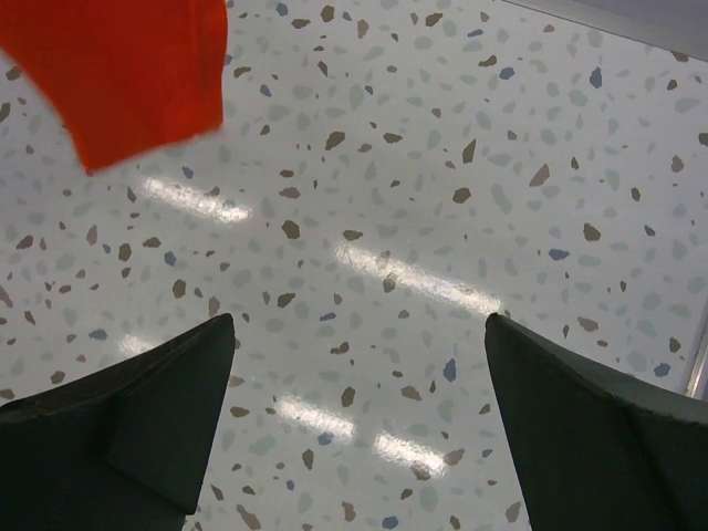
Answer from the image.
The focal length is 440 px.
Please compare the spot at pixel 646,486 and the spot at pixel 278,256 and say which is nearer to the camera.
1) the spot at pixel 646,486
2) the spot at pixel 278,256
=> 1)
Is the spot at pixel 518,375 set back farther from the camera than the spot at pixel 230,434?
1) Yes
2) No
=> 2)
From this vantage point, how far off is the spot at pixel 625,50?
1) 0.216 meters
2) 0.435 meters
=> 2)
What's the length of the vector from the spot at pixel 625,50 to the spot at pixel 230,434?
1) 0.972 meters
2) 0.553 meters
=> 2)
I'd like the distance from the camera to the spot at pixel 175,397.
1) 0.072 meters
2) 0.103 meters
3) 0.050 meters
=> 2)
